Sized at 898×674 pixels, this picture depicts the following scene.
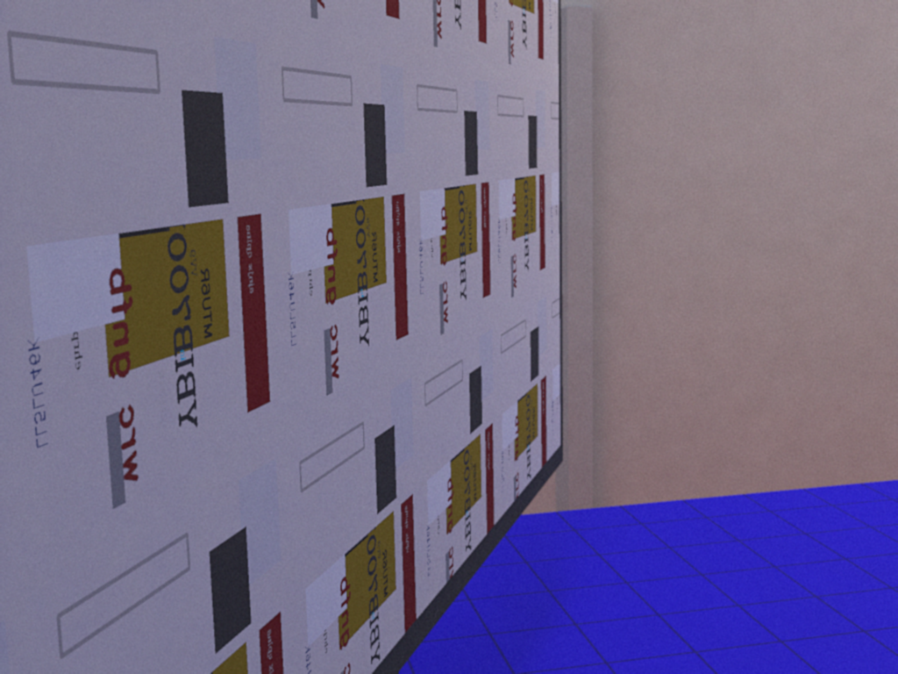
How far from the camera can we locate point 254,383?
0.857ft

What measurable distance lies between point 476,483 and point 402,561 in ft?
0.28

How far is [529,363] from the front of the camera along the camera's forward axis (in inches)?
20.39

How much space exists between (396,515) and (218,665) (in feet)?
0.37

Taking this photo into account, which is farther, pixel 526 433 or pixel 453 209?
pixel 526 433

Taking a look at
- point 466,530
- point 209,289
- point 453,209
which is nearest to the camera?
point 209,289

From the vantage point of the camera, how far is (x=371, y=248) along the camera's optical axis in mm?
328

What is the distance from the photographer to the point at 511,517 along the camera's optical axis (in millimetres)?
498

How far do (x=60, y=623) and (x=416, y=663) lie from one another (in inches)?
15.59

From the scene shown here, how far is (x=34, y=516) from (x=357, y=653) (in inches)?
6.23

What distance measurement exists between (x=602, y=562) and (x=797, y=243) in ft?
6.45

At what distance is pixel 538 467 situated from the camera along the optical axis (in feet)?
1.78

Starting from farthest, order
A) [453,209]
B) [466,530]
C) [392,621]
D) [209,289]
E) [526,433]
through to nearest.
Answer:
[526,433]
[466,530]
[453,209]
[392,621]
[209,289]

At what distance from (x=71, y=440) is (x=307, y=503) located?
10.2cm

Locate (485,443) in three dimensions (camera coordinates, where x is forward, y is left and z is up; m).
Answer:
(0.451, -0.015, -0.043)

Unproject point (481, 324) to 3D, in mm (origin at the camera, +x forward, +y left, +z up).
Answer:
(440, -12, 5)

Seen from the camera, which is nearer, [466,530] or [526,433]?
[466,530]

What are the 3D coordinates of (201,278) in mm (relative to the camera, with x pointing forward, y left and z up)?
(237, 52, 12)

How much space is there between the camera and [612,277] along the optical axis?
2730 mm

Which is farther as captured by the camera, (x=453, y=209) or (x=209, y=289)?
(x=453, y=209)

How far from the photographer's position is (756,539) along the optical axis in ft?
2.42

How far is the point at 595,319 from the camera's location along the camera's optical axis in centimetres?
276.7

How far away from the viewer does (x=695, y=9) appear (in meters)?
2.54
